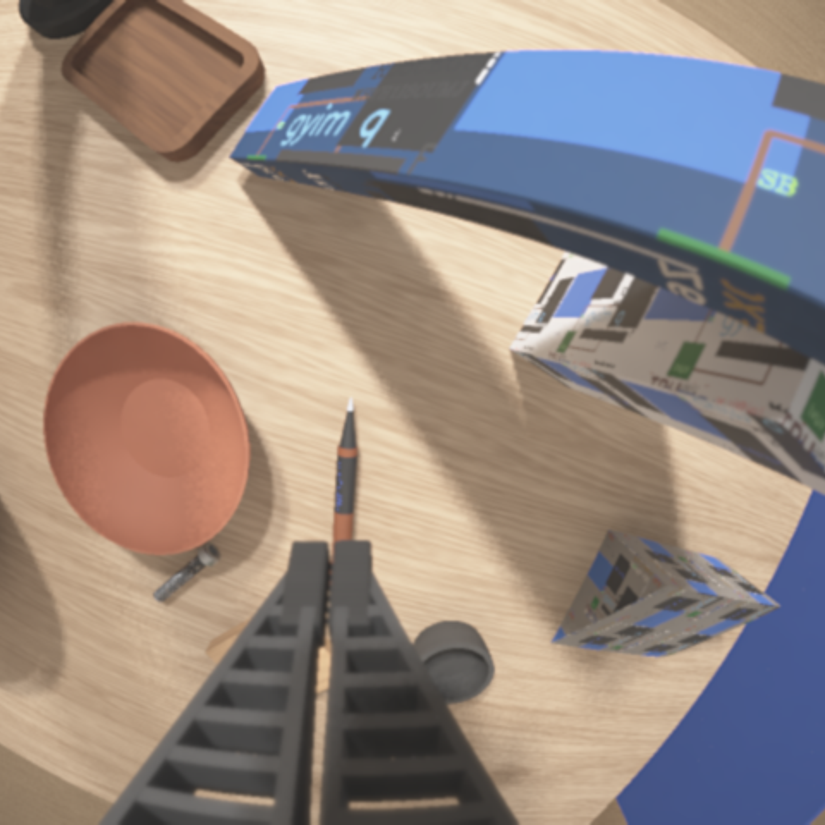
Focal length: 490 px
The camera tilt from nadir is 12 deg.
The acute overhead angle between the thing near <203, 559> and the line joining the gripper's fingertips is 38 deg.
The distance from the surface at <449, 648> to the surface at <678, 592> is 5 inches.
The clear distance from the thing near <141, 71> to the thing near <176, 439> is 3 inches.
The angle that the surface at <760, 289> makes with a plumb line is 0 deg.
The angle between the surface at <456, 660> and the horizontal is 0 deg.
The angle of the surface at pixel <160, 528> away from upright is 38 deg.
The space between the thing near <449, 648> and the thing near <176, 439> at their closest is 5 inches.
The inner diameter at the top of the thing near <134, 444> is 4 inches.
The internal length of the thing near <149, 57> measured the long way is 4 inches.
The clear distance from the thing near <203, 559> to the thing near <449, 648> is 5 inches.
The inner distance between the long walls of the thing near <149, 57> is 2 inches.
